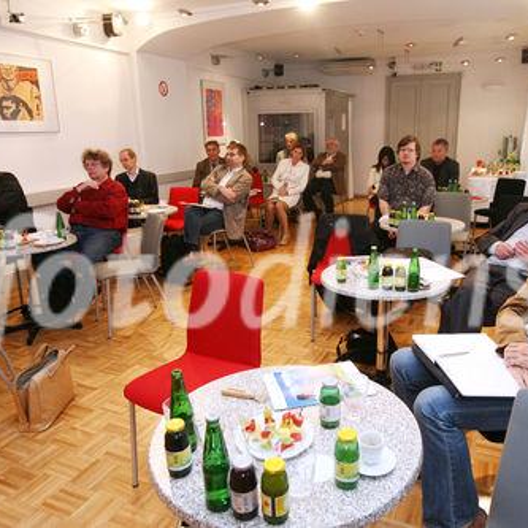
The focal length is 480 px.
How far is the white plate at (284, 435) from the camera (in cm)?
118.7
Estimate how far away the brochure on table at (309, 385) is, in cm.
151.8
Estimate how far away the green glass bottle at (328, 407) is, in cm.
129.8
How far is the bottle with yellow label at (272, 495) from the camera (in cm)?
97.5
